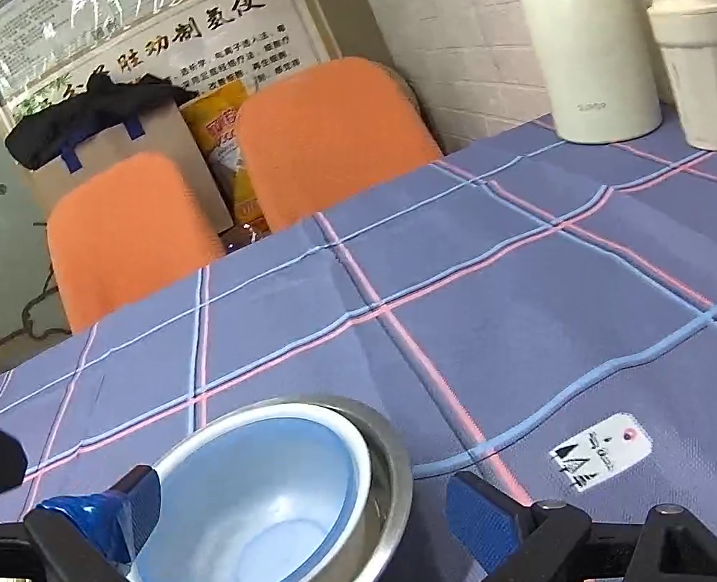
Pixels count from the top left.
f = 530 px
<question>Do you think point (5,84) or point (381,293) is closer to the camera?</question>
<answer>point (381,293)</answer>
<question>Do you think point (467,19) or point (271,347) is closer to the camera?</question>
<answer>point (271,347)</answer>
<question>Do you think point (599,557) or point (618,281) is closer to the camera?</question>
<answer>point (599,557)</answer>
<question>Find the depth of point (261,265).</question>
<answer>557 mm</answer>
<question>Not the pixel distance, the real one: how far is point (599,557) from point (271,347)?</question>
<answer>339 mm</answer>
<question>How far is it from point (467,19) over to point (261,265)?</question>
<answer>658 mm</answer>
